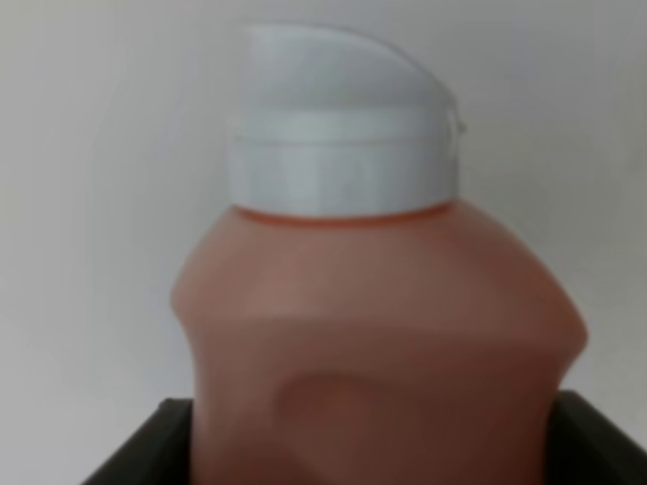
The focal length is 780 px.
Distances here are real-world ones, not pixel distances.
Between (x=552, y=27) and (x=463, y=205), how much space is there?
0.152ft

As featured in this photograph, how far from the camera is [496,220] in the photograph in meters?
0.189

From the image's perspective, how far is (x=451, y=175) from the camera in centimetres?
19.1

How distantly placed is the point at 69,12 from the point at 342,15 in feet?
0.206

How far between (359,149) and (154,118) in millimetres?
50

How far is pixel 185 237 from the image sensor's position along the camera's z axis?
197mm

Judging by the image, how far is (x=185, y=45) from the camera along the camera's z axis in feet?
0.594

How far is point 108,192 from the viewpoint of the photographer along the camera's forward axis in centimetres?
19.5

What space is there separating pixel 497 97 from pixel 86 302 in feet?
0.379

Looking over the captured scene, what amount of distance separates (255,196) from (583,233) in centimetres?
8.0

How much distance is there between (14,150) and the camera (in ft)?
0.634

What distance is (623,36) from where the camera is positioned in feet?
0.563

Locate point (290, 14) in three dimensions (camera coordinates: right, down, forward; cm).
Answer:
(-0.8, -5.2, 17.8)

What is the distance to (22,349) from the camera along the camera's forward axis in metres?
0.211

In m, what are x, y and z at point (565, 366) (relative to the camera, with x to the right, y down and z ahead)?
(0.061, 0.031, 0.196)

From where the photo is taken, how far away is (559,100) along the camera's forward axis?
178 mm

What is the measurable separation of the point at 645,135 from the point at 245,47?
95 millimetres

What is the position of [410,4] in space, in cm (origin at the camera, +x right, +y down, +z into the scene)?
(2.0, -5.3, 17.4)
